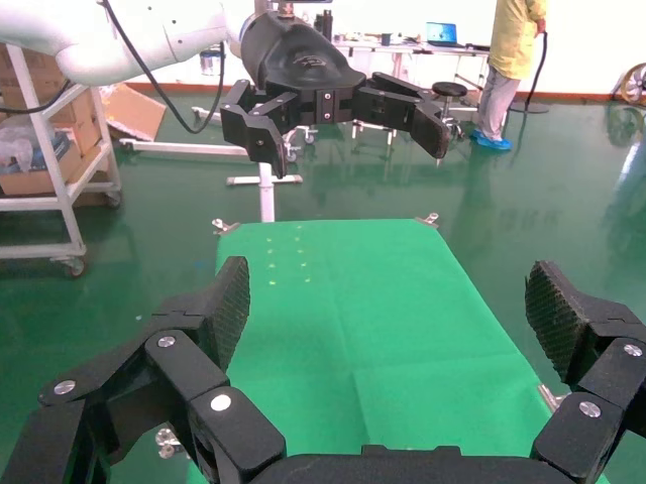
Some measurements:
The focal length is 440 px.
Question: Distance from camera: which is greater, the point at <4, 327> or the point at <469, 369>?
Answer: the point at <4, 327>

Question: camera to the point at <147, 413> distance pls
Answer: 10.1 centimeters

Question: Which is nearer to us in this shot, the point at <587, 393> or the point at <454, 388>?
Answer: the point at <587, 393>

